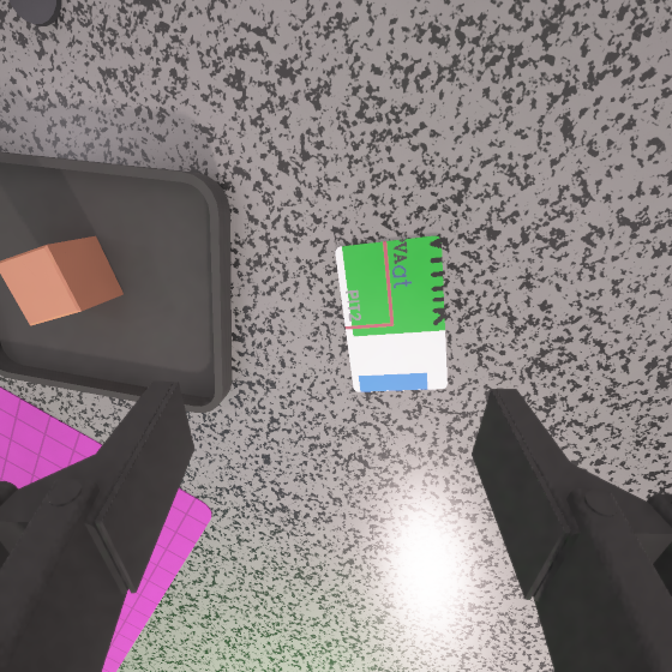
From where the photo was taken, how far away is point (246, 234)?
8.24 inches

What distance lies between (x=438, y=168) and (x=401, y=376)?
0.362 feet

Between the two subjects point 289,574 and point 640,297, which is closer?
point 640,297

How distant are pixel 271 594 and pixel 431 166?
332mm

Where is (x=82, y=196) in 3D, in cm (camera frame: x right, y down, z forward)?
(-13.9, -7.7, 21.4)

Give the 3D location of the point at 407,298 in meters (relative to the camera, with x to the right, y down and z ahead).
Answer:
(0.038, -0.020, 0.207)

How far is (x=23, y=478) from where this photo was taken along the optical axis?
31.2 cm

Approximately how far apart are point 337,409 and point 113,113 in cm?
20.0

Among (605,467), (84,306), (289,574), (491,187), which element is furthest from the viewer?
(289,574)

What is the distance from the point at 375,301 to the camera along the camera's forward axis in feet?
0.690

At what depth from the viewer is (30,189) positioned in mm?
217

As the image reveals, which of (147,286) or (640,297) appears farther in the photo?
(147,286)

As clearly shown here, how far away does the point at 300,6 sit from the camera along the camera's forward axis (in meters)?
0.168

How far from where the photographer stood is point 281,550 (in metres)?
0.294

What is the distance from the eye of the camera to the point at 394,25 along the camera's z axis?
16.5 cm

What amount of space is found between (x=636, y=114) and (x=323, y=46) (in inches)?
5.37

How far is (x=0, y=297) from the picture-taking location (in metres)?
0.248
